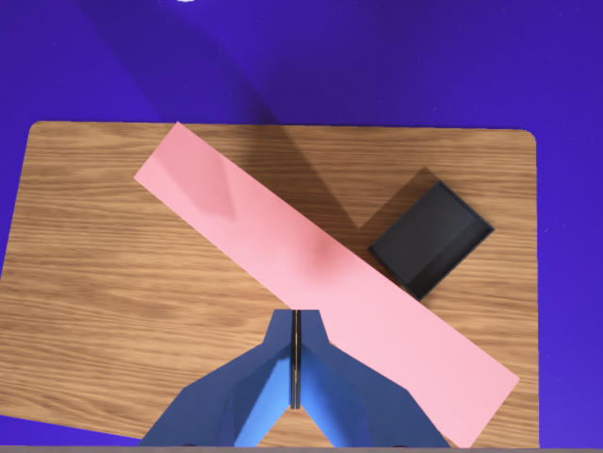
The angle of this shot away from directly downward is 11°.
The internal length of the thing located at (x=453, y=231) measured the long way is 9.4 cm.
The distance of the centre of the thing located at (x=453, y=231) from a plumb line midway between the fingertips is 11.1 cm.
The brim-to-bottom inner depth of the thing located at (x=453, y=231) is 0.8 cm.
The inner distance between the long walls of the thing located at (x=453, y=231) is 6.4 cm.
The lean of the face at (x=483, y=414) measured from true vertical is 90°.
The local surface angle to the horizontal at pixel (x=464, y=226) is 0°.
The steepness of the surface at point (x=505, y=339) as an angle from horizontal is 0°.
